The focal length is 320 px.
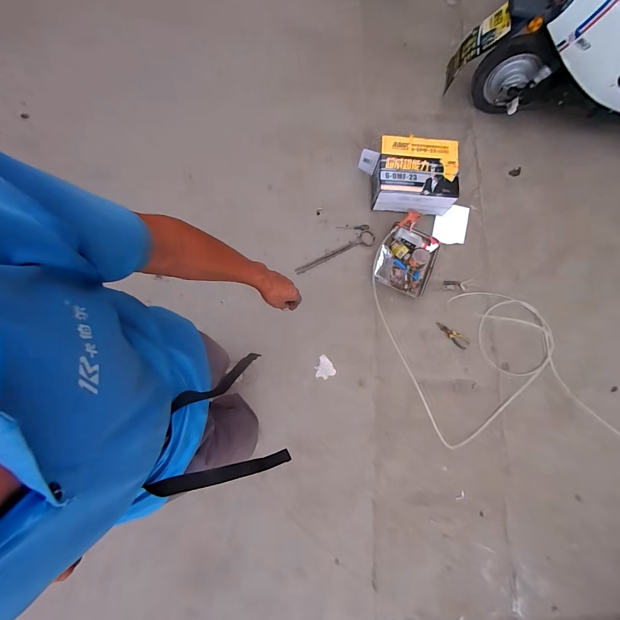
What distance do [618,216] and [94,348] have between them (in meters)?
2.51

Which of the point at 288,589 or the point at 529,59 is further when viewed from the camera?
the point at 529,59

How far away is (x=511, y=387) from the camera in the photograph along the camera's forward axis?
1.55 metres

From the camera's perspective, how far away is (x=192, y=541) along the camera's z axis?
1315 mm

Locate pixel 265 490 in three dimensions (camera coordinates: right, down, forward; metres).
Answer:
(-0.197, 0.798, 1.395)

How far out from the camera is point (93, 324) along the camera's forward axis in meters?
0.28

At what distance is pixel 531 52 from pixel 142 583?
290.6 cm

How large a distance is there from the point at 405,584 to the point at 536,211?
1957 mm

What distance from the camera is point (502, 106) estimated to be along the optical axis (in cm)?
173.4

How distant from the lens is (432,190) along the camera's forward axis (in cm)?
150.5

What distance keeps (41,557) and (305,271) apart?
1.41 metres

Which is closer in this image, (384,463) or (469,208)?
(384,463)

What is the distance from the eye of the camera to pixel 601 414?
1.55 meters

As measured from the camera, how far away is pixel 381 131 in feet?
5.69

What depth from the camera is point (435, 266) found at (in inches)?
64.09

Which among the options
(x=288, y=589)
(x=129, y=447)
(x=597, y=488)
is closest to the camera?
(x=129, y=447)

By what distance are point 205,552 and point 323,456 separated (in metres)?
0.61

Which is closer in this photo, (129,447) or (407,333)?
(129,447)

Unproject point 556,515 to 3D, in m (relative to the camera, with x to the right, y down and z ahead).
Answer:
(1.110, 0.926, 1.418)

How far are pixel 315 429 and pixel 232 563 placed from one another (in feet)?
2.05

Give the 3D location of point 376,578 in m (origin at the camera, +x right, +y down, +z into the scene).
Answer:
(0.285, 1.148, 1.350)

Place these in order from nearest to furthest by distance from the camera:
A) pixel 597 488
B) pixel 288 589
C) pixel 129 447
pixel 129 447
pixel 288 589
pixel 597 488

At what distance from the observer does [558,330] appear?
5.273 feet
